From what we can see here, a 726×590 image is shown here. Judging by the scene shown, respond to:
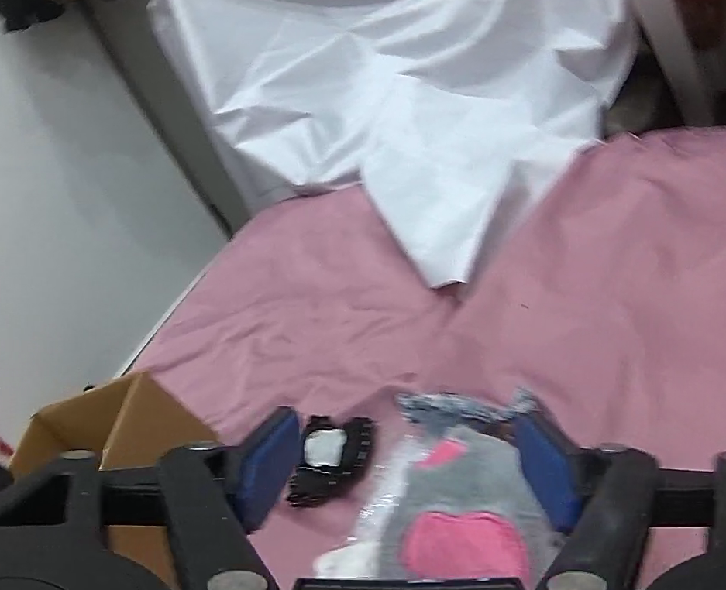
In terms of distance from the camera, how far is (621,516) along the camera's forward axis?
0.07 meters

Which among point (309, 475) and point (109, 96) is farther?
point (109, 96)

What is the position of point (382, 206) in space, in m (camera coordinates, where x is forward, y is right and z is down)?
(0.517, 0.017, -0.080)

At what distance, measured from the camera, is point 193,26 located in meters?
0.68

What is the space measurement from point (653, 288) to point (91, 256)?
4.771ft

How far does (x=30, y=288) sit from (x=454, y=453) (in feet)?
4.63

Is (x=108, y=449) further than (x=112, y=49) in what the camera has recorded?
No

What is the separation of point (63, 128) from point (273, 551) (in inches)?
55.63

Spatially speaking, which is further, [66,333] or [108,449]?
[66,333]

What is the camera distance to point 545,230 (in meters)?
0.39

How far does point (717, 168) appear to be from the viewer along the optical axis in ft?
1.09

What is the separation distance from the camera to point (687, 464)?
0.22m

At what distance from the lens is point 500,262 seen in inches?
15.25

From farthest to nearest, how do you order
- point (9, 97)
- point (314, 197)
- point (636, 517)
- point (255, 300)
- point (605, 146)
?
point (9, 97) → point (314, 197) → point (255, 300) → point (605, 146) → point (636, 517)

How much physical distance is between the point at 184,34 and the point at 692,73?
625 mm

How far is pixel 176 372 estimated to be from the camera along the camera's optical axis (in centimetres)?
52.3

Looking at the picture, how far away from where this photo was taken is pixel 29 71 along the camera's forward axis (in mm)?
1256

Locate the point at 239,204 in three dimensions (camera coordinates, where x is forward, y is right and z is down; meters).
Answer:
(1.646, -0.362, -0.260)

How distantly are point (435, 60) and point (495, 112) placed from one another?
0.309 feet

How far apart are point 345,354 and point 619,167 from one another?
244 millimetres

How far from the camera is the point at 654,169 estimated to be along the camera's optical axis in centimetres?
36.2

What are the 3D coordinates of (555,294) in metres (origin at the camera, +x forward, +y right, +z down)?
(0.349, 0.120, 0.000)

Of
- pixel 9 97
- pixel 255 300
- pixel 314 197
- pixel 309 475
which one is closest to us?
pixel 309 475
